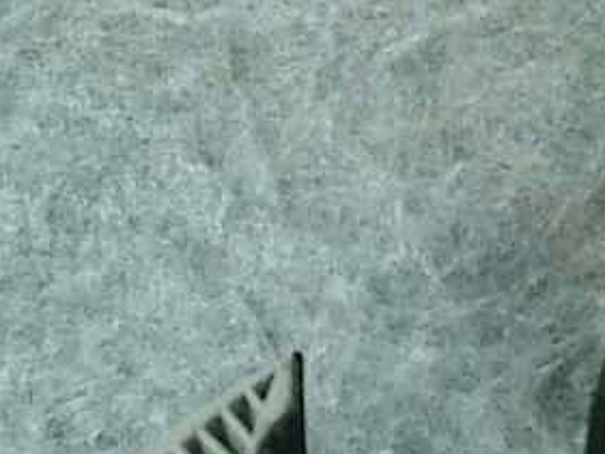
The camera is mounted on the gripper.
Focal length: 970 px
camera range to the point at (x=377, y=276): 21.0 centimetres.
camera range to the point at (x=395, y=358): 20.7 centimetres.
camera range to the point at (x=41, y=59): 23.2 centimetres.
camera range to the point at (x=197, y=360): 21.3 centimetres.
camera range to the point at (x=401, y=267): 21.0 centimetres.
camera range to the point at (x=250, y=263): 21.6 centimetres.
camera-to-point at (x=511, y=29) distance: 21.7 centimetres.
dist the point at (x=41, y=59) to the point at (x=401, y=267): 9.5 centimetres.
